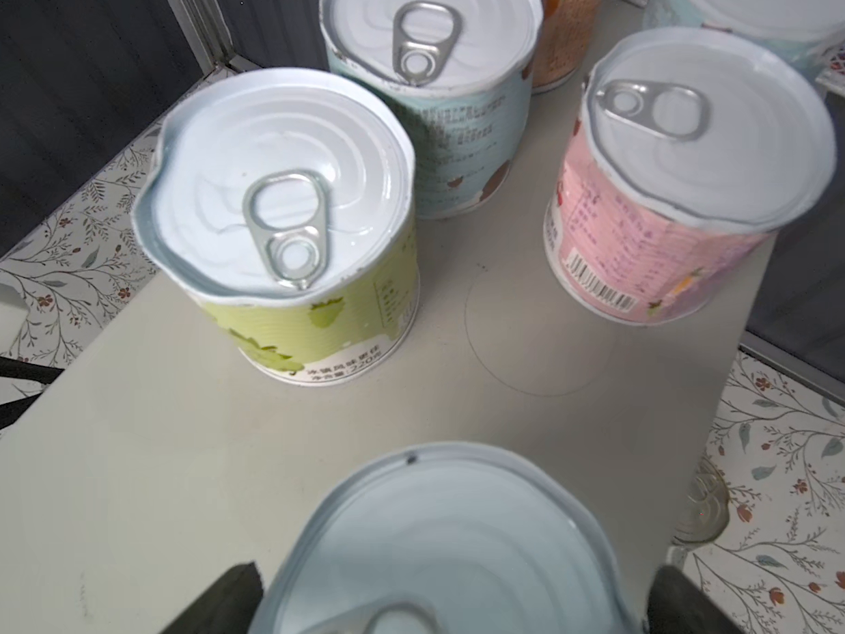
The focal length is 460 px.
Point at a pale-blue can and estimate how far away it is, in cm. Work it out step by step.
Pixel: (447, 625)
Edges: (264, 596), (622, 596)
Span in pixels = 622 - 264 = 358 px
Real span ~ 6.8 cm
Distance from the camera = focal length * real span / span in pixels = 460 * 6.8 / 358 = 8.7 cm
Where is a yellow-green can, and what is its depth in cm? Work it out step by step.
Pixel: (286, 216)
Edges: (203, 310), (397, 120)
Span in pixels = sqrt((397 - 203)**2 + (310 - 120)**2) = 272 px
Real span ~ 7.2 cm
Distance from the camera = focal length * real span / span in pixels = 460 * 7.2 / 272 = 12.2 cm
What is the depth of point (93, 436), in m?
0.15
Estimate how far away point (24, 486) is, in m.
0.15
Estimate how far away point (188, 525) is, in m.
0.15
